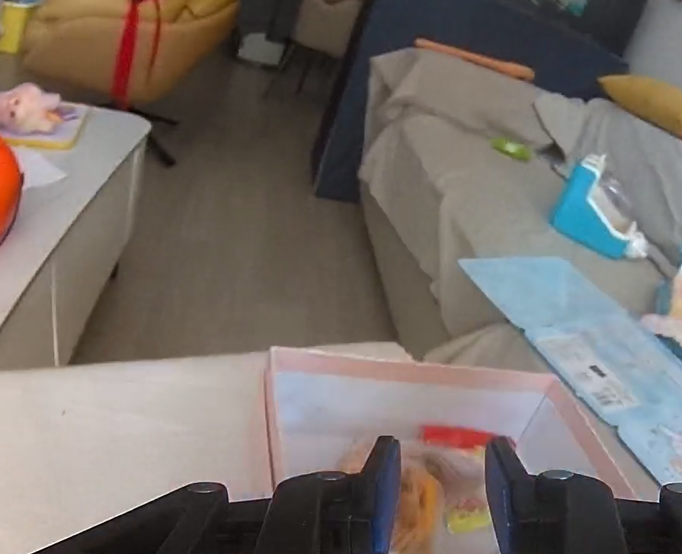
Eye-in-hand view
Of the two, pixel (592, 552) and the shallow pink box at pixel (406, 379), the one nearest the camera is pixel (592, 552).
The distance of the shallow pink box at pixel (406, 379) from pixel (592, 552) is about 27.4 cm.
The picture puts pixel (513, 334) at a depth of 77.9 cm.
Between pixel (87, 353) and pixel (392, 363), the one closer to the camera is pixel (392, 363).
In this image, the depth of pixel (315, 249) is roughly 177.4 cm.
